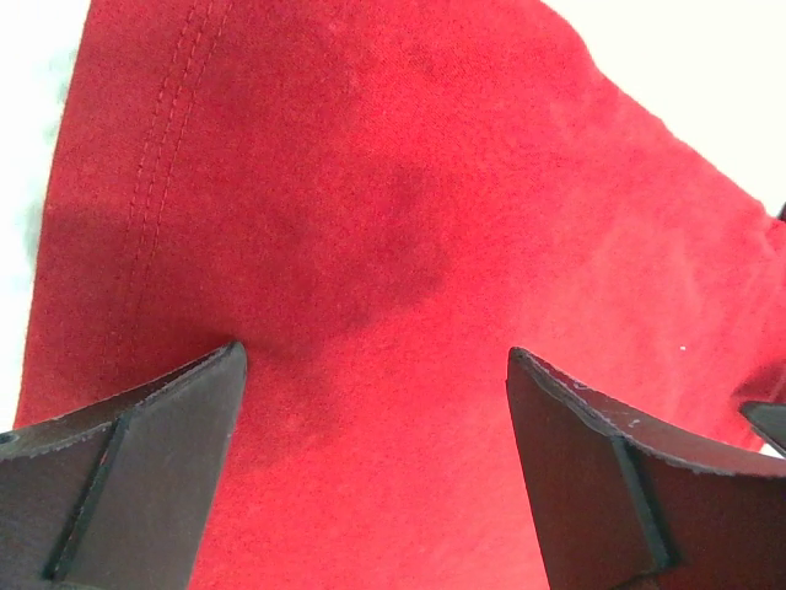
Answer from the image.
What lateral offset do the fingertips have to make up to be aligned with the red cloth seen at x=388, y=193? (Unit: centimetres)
Right by 0.4 centimetres.

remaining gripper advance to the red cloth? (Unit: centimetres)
4.4 centimetres.

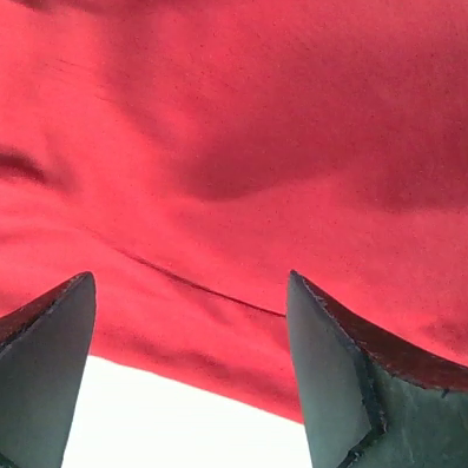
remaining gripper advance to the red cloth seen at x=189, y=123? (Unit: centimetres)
6.1 centimetres.

